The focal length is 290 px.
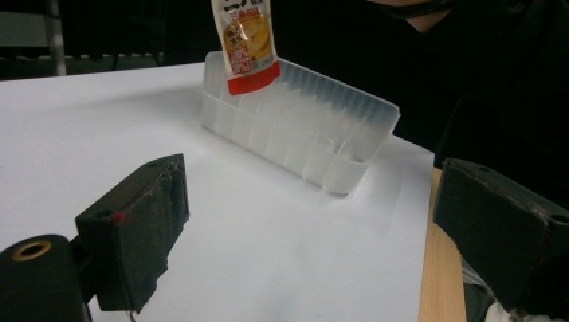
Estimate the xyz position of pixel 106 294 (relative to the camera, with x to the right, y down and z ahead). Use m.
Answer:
(-0.040, 0.030, 0.064)

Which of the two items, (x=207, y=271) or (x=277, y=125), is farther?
(x=277, y=125)

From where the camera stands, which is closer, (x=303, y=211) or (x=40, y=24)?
(x=303, y=211)

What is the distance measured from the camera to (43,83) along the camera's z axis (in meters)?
0.363

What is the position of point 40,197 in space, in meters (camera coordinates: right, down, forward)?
(-0.185, 0.028, 0.220)

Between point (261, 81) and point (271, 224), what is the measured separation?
0.194 meters

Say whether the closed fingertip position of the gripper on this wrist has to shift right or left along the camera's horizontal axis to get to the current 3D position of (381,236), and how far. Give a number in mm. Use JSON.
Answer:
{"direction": "right", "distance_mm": 89}

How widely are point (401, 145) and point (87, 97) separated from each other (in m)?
0.497

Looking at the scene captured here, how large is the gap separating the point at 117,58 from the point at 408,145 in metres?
2.236

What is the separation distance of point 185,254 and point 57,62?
176.4 centimetres

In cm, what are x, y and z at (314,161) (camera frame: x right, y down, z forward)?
(3.3, 0.0, 32.2)

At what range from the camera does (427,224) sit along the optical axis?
360mm

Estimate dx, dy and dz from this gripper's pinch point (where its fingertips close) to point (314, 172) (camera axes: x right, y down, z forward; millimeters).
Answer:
(24, 5, 215)

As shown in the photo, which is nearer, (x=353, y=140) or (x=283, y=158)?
(x=283, y=158)

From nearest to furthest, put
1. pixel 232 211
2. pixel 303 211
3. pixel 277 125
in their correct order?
pixel 232 211
pixel 303 211
pixel 277 125

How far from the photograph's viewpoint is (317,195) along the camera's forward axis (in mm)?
325

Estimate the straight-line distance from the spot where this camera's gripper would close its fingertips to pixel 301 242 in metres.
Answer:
0.158

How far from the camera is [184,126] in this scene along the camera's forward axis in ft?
1.218

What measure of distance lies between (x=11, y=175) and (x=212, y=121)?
0.639 feet

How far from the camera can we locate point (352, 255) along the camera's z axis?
0.857 feet

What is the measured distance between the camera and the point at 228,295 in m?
0.196

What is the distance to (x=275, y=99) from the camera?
0.449m

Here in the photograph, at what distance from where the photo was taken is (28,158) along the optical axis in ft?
0.821

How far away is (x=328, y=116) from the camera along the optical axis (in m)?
0.430

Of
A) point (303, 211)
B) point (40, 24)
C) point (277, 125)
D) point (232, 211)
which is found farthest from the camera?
point (40, 24)

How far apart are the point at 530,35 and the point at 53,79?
0.568 meters

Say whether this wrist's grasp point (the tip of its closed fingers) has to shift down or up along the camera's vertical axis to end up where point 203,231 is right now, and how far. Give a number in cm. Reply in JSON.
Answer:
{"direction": "down", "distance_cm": 5.0}
